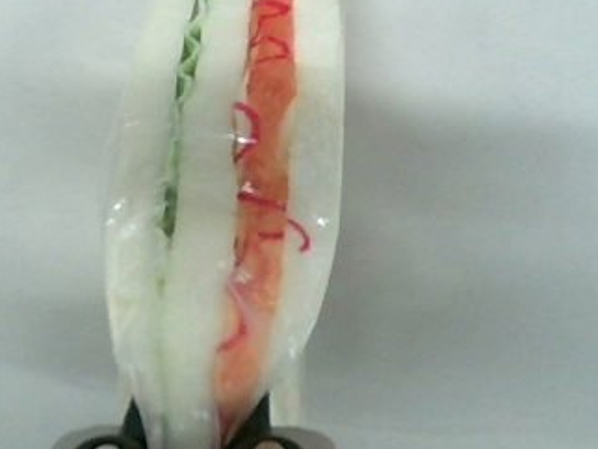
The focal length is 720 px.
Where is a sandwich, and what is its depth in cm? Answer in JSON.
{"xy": [231, 212], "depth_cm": 14.1}
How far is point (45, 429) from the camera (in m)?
0.274
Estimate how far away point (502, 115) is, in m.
0.244
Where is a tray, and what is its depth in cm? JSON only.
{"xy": [556, 138], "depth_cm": 24.7}
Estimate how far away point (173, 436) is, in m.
0.129
